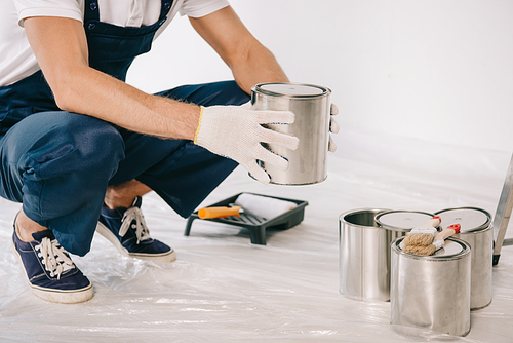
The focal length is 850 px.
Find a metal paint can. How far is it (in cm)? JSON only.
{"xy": [478, 249], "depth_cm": 176.3}
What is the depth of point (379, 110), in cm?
307.8
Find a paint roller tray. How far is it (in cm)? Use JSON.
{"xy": [255, 221], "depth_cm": 227.6}
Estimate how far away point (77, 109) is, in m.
1.759
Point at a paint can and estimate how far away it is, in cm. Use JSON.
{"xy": [302, 128], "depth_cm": 166.1}
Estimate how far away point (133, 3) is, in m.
1.911
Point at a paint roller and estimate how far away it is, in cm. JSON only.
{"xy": [249, 207], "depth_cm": 236.5}
